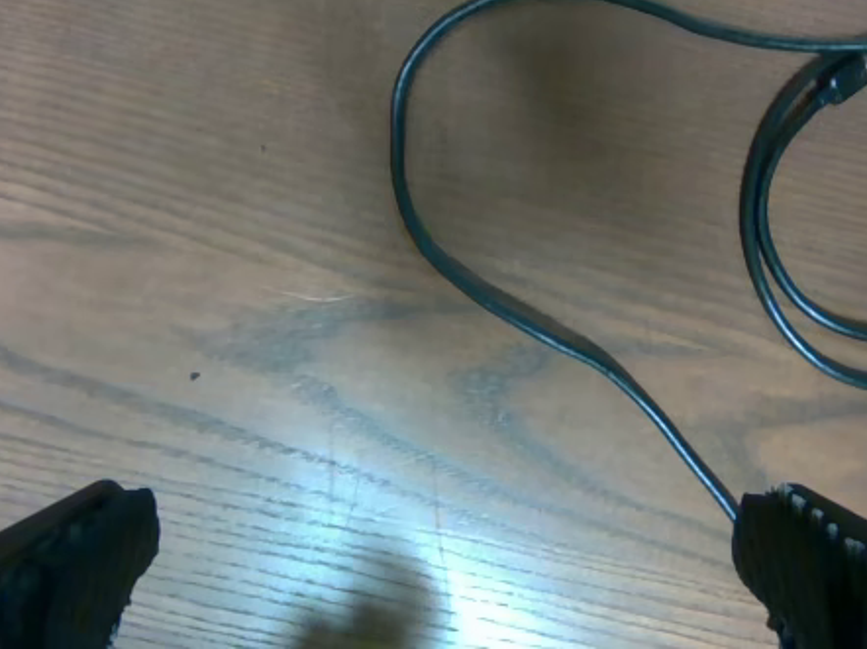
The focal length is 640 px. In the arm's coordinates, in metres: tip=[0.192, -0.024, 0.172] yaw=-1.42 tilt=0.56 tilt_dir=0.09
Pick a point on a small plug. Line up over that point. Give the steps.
Small plug: at (846, 77)
Spot straight below the gripper: (431, 416)
Gap right in the image ≈ 0.188 m
Gap up in the image ≈ 0.155 m
Image right, in the arm's axes = (cos(yaw), sin(yaw)) = (cos(-1.42), sin(-1.42)) = (0.150, -0.989)
Image up, in the arm's axes = (-sin(yaw), cos(yaw)) = (0.989, 0.150)
Move = gap right × image right + gap up × image up = 0.188 × (0.150, -0.989) + 0.155 × (0.989, 0.150) = (0.181, -0.163) m
New position = tip + move = (0.192, -0.024) + (0.181, -0.163) = (0.373, -0.187) m
Length of the move = √(0.181² + (-0.163)²) = 0.244 m
Lined up already (within 0.02 m)? 0.244 ≥ 0.02, so no
